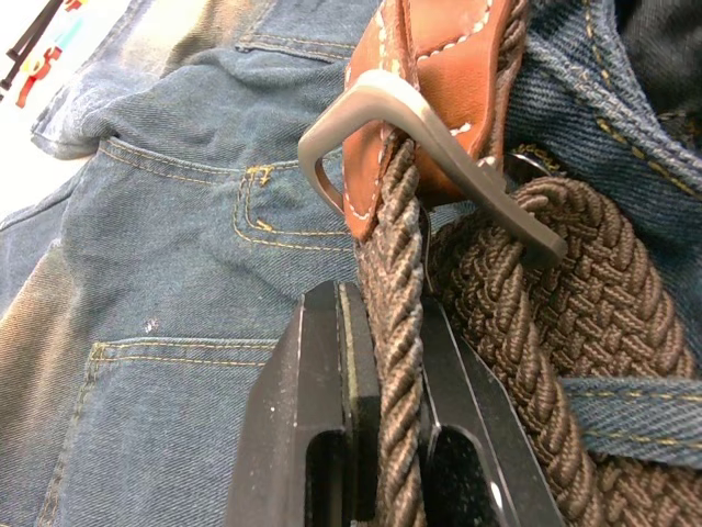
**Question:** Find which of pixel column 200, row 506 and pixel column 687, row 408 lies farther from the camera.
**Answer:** Pixel column 200, row 506.

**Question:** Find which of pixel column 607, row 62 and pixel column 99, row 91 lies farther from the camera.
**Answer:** Pixel column 99, row 91.

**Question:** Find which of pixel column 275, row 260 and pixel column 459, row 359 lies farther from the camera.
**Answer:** Pixel column 275, row 260.

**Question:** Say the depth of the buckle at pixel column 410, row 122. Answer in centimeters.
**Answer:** 6.2 cm.

